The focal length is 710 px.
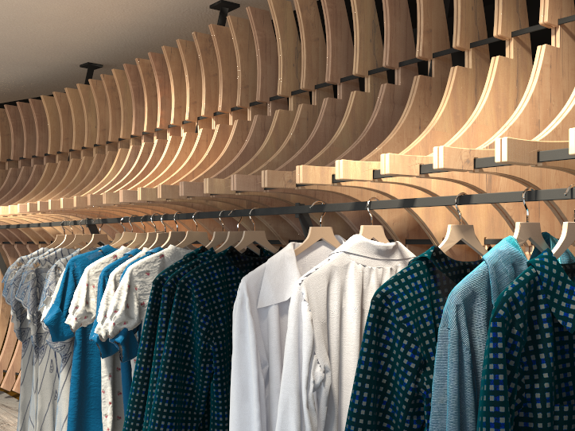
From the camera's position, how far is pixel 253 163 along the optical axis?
338 centimetres

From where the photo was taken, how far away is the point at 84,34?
16.6 feet

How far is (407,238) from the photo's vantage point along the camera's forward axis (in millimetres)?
2693

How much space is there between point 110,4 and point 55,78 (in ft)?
7.29

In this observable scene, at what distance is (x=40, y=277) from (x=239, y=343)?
79.9 inches

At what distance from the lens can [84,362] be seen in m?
3.20

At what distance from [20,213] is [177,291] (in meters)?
2.50

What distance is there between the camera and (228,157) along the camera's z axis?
3.73 m

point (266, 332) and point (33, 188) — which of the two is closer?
point (266, 332)

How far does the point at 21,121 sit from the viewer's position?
6311mm

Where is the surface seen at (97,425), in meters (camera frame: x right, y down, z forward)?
(-0.87, 0.96, 3.22)

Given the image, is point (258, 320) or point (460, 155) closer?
point (460, 155)

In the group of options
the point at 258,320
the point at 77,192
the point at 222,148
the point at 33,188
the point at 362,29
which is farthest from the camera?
the point at 33,188

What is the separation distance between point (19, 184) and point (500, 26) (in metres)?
4.70

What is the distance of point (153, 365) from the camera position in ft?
7.95

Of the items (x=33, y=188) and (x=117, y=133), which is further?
(x=33, y=188)

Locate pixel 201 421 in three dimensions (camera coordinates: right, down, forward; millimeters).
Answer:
(-308, 740, 2516)

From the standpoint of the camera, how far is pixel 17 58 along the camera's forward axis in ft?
18.7

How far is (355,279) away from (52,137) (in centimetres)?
445

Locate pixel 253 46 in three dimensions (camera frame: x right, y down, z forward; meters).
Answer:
(-0.18, -0.91, 3.85)

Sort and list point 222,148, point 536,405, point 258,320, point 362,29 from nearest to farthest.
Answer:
point 536,405 < point 258,320 < point 362,29 < point 222,148

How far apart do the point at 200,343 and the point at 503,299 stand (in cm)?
124

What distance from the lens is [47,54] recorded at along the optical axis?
5.59 meters
